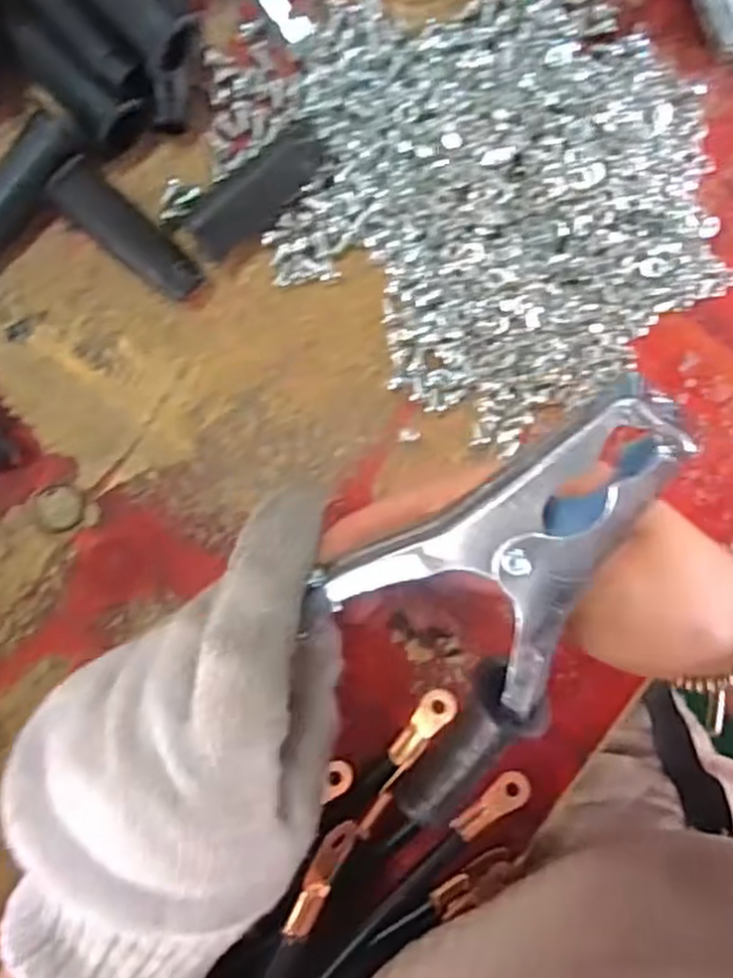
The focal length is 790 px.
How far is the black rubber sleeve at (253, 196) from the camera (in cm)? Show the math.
Edges: (195, 241), (321, 147)
Physical size ≈ 6.1 cm
Size in pixels = √((321 - 195)² + (241 - 147)²) = 157 px
Depth = focal length · physical size / size in pixels = 790 · 6.1 / 157 = 30.7 cm
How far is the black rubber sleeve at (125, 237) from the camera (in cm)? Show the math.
Edges: (57, 170), (189, 297)
Physical size ≈ 7.0 cm
Size in pixels = √((189 - 57)² + (297 - 170)²) = 183 px
Depth = focal length · physical size / size in pixels = 790 · 7.0 / 183 = 30.2 cm
